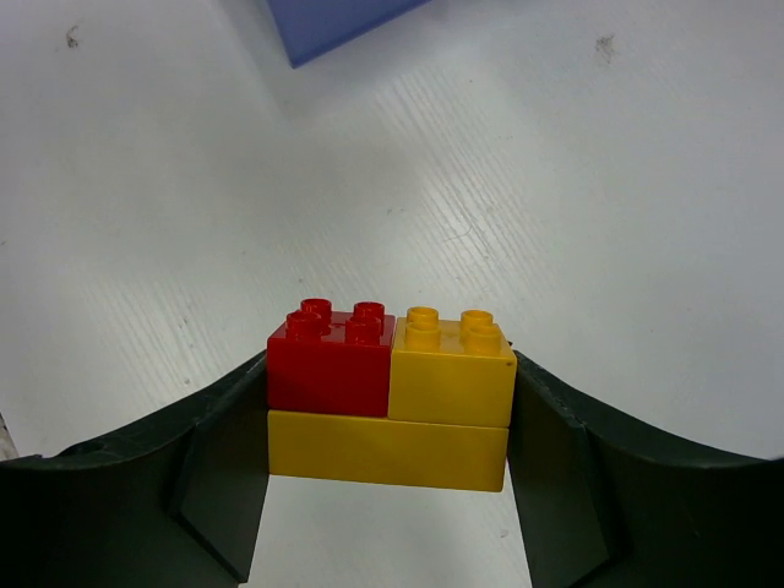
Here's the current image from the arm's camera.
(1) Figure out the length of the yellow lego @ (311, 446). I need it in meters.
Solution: Estimated 0.062 meters.
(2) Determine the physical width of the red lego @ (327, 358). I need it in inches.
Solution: Somewhere near 1.2 inches.
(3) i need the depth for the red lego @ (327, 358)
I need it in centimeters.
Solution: The camera is 12.1 centimeters from the red lego @ (327, 358).
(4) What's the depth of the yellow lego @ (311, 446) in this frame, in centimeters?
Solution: 12.7 centimeters from the camera.
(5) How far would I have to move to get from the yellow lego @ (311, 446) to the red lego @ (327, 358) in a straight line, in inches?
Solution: It's about 1.0 inches.
